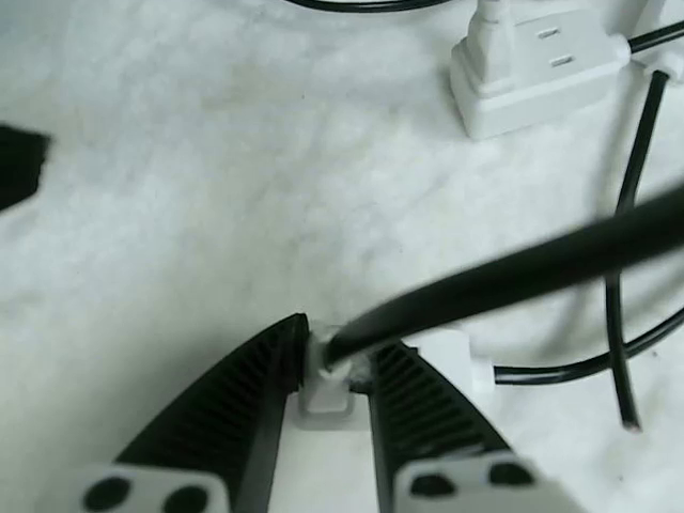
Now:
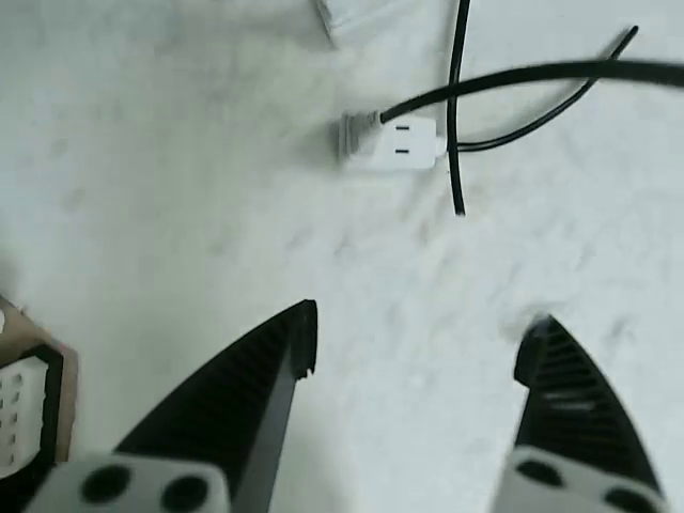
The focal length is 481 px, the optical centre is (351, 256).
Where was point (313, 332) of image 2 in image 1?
on the gripper
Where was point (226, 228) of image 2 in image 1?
hidden
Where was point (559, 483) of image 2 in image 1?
on the gripper
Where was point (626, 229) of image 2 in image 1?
out of view
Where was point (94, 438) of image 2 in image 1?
out of view
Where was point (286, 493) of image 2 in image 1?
out of view
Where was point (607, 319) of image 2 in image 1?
out of view
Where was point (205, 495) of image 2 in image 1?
on the gripper
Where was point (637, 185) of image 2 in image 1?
out of view
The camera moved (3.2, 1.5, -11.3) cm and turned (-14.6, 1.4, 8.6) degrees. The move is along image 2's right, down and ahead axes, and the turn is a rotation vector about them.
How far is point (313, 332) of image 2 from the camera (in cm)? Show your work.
Same point in image 1: it moves with the camera, so can't triangulate
Depth by eye ~ 13.4 cm
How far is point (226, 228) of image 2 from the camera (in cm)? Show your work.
Same point in image 1: hidden, so can't triangulate
Depth by eye ~ 25.5 cm
